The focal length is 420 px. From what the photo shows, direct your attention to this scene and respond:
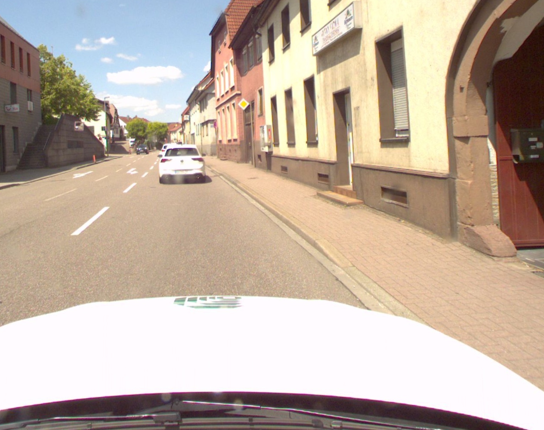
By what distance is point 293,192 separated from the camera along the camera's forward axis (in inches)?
432

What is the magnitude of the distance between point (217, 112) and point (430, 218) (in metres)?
27.9

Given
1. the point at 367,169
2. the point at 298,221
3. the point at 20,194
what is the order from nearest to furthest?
the point at 298,221 → the point at 367,169 → the point at 20,194

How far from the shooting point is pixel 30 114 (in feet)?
93.1

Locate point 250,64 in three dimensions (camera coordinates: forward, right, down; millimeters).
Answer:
(20434, -1088, -7536)

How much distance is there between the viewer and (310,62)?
10560 millimetres

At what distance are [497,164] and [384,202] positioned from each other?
2209mm

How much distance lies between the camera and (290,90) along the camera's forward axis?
12.6m

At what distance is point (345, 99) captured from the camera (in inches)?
373

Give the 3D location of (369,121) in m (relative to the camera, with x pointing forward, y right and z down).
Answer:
(7.87, 1.73, -1.71)

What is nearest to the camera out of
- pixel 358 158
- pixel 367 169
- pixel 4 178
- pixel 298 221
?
pixel 298 221

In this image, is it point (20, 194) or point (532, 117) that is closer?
point (532, 117)

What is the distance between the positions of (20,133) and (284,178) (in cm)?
2208

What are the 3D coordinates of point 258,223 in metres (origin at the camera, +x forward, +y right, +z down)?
(7.86, -0.29, 0.13)

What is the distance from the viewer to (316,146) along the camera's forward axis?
36.1 feet

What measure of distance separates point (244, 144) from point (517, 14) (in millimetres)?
19733

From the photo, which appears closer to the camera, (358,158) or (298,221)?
(298,221)

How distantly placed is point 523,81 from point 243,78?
18763mm

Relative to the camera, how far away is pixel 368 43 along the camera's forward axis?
7.45m

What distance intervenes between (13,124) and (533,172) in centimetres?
2860

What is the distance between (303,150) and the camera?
12.0m

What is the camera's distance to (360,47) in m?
7.81

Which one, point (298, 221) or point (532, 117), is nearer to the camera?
point (532, 117)
